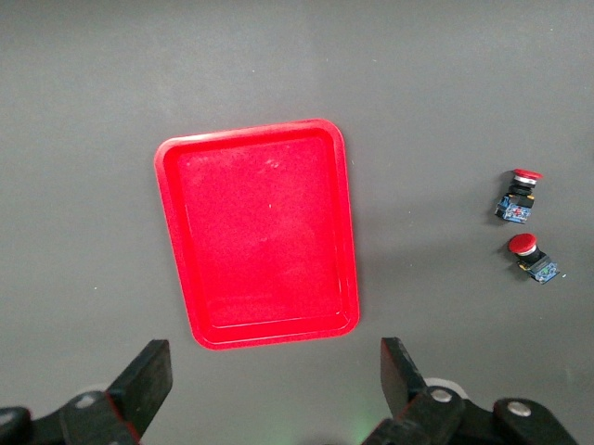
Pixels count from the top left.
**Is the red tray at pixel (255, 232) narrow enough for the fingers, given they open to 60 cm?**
yes

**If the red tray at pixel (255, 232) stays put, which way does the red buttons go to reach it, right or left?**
left

